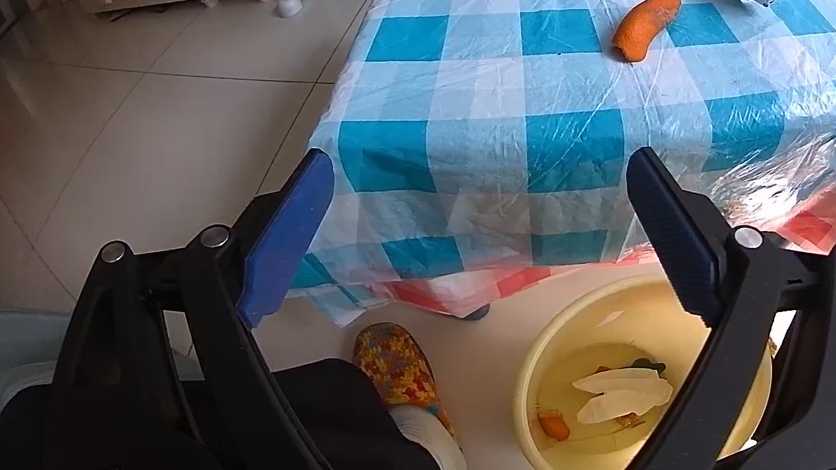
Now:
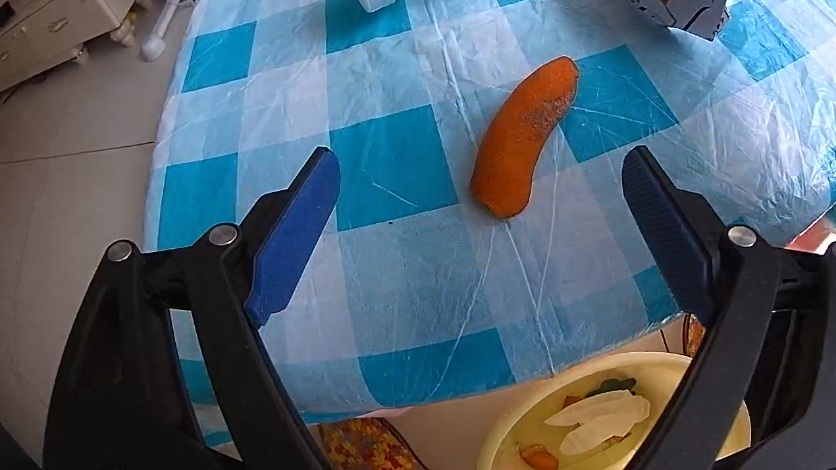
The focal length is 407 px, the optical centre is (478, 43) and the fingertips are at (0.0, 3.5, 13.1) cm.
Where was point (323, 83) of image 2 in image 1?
out of view
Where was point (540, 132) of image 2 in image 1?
[656, 22]
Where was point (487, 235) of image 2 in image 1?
[618, 67]
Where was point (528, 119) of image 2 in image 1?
[649, 14]
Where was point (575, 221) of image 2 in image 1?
[671, 71]
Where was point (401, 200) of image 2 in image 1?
[567, 45]
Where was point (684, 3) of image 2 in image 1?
out of view
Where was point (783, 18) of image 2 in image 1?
[822, 10]
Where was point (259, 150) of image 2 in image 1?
[466, 16]
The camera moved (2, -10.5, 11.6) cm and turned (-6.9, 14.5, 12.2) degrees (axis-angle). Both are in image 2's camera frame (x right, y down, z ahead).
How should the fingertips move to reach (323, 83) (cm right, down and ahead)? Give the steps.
In image 1: out of view, so can't triangulate
Estimated depth ≈ 21.7 cm
Right of the camera ≈ -8.7 cm
Down from the camera ≈ 2.3 cm
Offset = (right, down, depth) − fingertips = (-8.7, 2.3, 21.7) − (0.0, 3.5, 13.1) = (-8.7, -1.2, 8.6) cm
Between the fingers? no
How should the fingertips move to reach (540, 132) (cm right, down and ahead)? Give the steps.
In image 1: (656, 22)
Lens distortion: small
With the camera's turn undone = (656, 22) rotated by (6.9, -14.5, -12.2) degrees = (533, -49)
Disparity in y = -49 − 132 = -181 px
Pixels from centre = -49 − 43 = -92 px
Depth = (focal length × move down − pixels from centre × move ahead) / disparity = (407 × (-10.5) − (-92) × 11.6) / (-181) = (-4273.5 − (-1067.2)) / (-181) = -3206.3 / (-181) = 17.7 cm
Right of the camera ≈ 2.8 cm
Down from the camera ≈ 4.0 cm
Offset = (right, down, depth) − fingertips = (2.8, 4.0, 17.7) − (0.0, 3.5, 13.1) = (2.8, 0.5, 4.6) cm
Between the fingers? no
